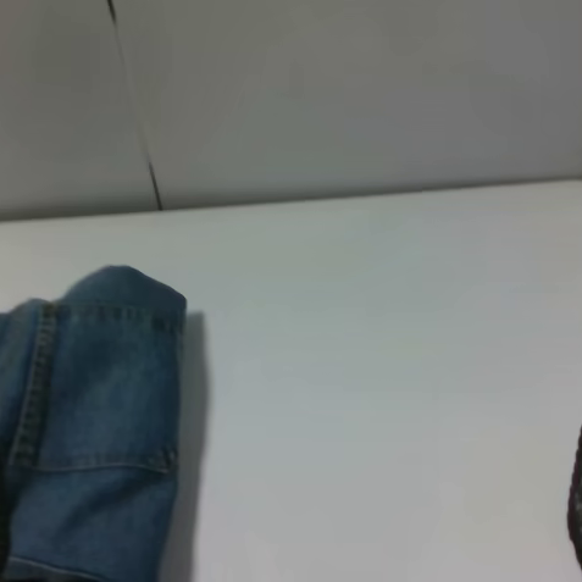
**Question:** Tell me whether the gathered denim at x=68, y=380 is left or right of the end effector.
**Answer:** Left

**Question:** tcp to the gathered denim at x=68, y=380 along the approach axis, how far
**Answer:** 14.0 in

